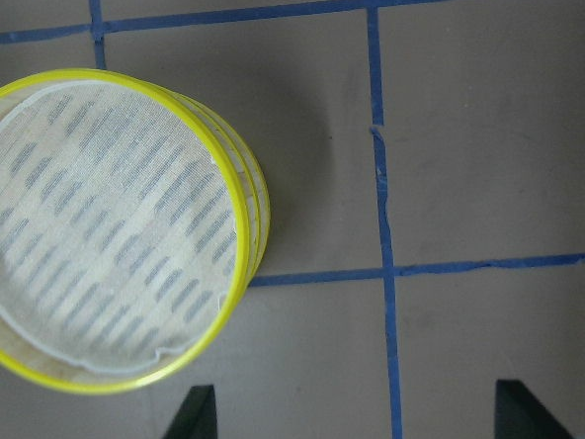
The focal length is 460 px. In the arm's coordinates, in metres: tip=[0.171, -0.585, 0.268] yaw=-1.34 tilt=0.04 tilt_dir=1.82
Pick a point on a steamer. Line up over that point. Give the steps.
Steamer: pixel (240, 204)
Spot straight below the gripper: (343, 263)
Gap right in the picture: about -0.067 m
Gap up in the picture: about 0.062 m
Picture right, in the arm's axes = (cos(yaw), sin(yaw)) = (cos(-1.34), sin(-1.34)) = (0.229, -0.973)
Picture up, in the arm's axes = (-sin(yaw), cos(yaw)) = (0.973, 0.229)
Move = gap right * picture right + gap up * picture up = -0.067 * (0.229, -0.973) + 0.062 * (0.973, 0.229) = (0.045, 0.079) m
Target = tip + move = (0.171, -0.585) + (0.045, 0.079) = (0.216, -0.506) m
Length of the move = sqrt(0.045^2 + 0.079^2) = 0.091 m
Lined up to begin with (within 0.02 m)? 0.091 >= 0.02, so no
